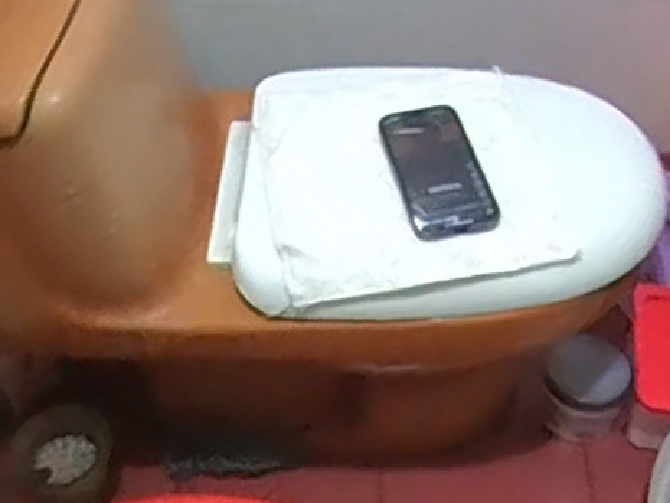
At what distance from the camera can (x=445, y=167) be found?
86.6 centimetres

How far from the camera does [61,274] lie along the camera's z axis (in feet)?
2.59

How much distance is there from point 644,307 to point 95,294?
0.67 m

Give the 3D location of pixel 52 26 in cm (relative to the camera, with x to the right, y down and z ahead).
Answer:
(-22.4, -17.8, 73.0)

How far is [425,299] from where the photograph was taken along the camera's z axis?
82.0 centimetres

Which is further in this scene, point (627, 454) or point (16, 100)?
point (627, 454)

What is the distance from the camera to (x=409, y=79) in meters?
0.96

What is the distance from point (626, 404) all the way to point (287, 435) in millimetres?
408

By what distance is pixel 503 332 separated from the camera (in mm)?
883

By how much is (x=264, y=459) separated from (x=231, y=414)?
2.84 inches

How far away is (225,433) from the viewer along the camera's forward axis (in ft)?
3.72

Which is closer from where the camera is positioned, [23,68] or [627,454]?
[23,68]

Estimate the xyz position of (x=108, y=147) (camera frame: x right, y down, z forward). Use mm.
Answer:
(-192, -88, 782)

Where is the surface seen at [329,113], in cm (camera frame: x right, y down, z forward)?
(-0.6, -13.7, 91.4)

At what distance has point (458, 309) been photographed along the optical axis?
83.5 cm

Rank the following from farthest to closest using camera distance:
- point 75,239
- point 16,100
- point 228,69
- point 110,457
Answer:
point 228,69 → point 110,457 → point 75,239 → point 16,100

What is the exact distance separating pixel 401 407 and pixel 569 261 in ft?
1.25

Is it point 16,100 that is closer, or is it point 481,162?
point 16,100

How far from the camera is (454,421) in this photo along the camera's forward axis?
3.688ft

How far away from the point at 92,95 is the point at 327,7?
2.378ft

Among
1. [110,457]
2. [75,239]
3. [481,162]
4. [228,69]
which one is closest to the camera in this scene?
[75,239]

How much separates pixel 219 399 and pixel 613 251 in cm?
52.0

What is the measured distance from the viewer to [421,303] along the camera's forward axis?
2.712 ft
